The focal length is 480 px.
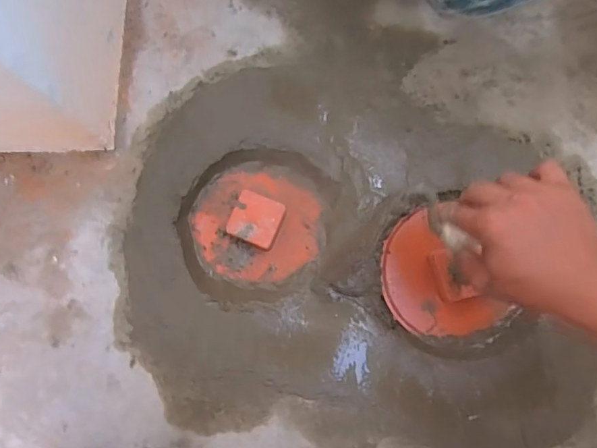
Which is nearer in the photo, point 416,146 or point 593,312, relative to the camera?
point 593,312

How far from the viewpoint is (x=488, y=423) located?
1.740 feet

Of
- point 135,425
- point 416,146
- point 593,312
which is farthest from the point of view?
point 416,146

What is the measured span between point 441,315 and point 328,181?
20.2 centimetres

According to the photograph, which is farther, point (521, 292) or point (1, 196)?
point (1, 196)

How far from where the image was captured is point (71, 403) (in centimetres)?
52.4

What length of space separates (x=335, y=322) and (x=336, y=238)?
0.312 feet

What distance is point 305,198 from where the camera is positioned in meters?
0.584

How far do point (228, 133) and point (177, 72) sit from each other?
0.340 ft

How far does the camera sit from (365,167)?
1.843ft

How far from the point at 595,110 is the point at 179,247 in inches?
20.07

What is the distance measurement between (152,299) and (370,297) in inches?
9.91

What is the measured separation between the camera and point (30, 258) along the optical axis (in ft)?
1.792

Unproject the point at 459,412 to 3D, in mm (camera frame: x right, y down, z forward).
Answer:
(172, 203, 530)

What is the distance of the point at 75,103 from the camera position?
0.506 m

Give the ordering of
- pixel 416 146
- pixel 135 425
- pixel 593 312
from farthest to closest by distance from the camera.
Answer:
pixel 416 146 > pixel 135 425 > pixel 593 312

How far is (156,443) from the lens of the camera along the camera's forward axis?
0.518m

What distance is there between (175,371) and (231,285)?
0.116 meters

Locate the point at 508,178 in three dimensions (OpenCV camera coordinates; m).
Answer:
(0.181, -0.039, 0.428)

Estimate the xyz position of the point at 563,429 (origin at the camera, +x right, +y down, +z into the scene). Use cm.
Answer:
(28.1, 21.9, 53.3)

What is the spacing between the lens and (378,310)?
55.5 centimetres

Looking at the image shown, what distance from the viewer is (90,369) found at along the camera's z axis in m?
0.528

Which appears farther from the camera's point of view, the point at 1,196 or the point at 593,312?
the point at 1,196
